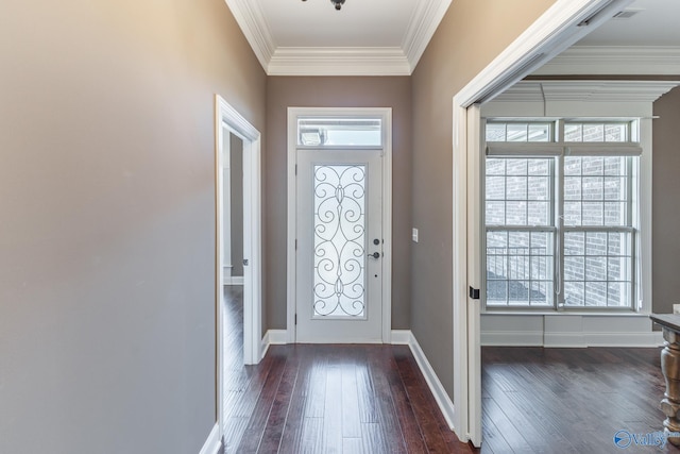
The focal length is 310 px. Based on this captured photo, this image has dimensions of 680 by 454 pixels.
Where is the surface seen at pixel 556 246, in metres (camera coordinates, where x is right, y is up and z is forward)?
(2.38, -0.21, 3.42)

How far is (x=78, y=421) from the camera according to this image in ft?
2.96

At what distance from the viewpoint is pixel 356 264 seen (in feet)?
11.2

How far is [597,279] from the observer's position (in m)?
3.44

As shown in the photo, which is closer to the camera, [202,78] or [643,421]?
[202,78]

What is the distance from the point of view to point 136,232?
1.16 meters

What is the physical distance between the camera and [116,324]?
1.05 m

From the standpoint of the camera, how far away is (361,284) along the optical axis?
3414 mm

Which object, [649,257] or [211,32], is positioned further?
[649,257]

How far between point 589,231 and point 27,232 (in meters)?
4.40

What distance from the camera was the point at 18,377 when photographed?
2.39 feet

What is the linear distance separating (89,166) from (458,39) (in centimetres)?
213

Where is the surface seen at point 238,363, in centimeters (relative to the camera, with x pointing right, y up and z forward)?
(-97, -130, 298)

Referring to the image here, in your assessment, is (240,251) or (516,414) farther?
(240,251)

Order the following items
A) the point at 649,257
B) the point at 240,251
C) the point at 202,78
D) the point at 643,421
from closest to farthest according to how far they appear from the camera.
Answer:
the point at 202,78
the point at 643,421
the point at 649,257
the point at 240,251

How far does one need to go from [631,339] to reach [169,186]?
457cm

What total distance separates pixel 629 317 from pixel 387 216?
9.21 ft

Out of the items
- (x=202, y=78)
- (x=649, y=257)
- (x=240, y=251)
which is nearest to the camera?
(x=202, y=78)

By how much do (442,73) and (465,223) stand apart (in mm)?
1178

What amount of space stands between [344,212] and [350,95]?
125 cm

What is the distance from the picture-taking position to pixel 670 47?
9.86ft

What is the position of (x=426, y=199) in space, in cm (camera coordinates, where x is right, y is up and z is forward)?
(77, 25, 276)

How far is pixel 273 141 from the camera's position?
335cm
